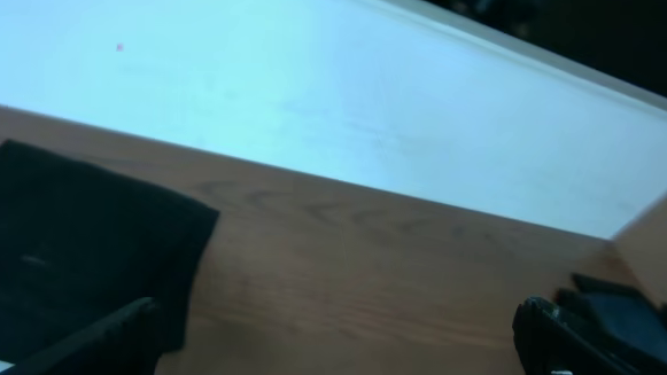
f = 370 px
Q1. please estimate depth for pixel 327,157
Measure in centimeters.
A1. 76.3 cm

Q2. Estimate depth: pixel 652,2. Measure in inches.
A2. 25.1 in

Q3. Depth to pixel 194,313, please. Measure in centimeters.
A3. 50.0 cm

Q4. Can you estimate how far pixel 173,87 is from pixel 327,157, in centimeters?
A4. 30.9 cm

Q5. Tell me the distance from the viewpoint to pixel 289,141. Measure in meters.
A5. 0.730 m

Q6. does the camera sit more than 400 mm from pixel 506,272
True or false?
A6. true

